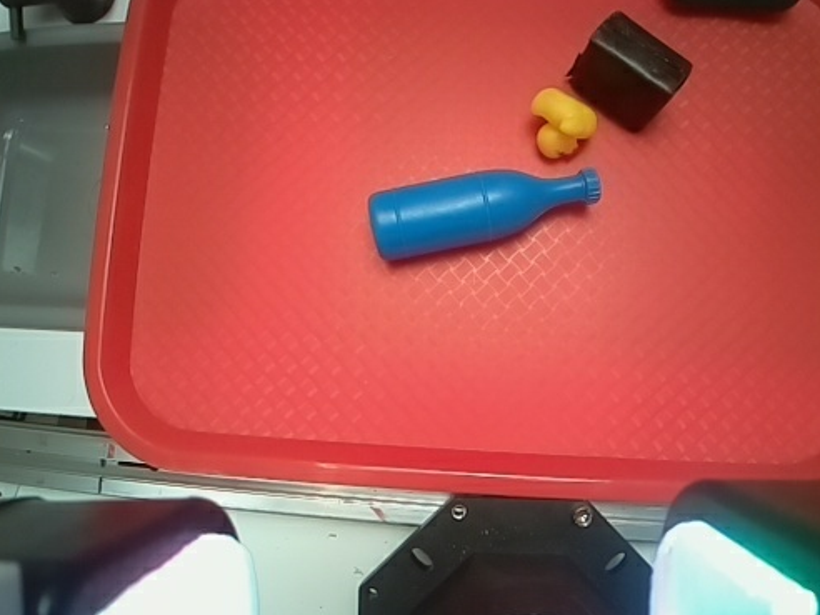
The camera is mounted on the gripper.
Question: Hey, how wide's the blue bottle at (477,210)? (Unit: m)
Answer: ~0.037 m

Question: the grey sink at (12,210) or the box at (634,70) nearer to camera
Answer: The box

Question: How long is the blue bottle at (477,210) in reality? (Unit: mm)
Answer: ~126 mm

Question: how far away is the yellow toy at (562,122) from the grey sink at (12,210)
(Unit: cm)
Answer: ~35.9 cm

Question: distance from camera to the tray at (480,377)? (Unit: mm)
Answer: ~306 mm

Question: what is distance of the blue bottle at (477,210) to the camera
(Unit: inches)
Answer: ~11.3 in

